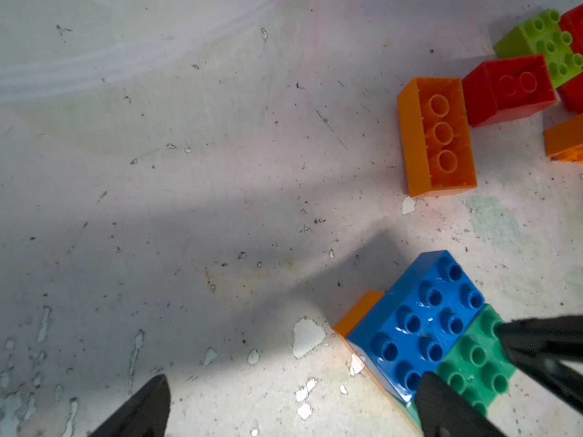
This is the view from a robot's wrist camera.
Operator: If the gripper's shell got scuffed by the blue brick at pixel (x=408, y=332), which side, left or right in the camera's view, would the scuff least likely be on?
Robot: Left.
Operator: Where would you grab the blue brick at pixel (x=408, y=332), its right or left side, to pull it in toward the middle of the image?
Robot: Left.
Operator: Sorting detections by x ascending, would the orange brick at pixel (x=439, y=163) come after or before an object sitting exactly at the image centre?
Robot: After.
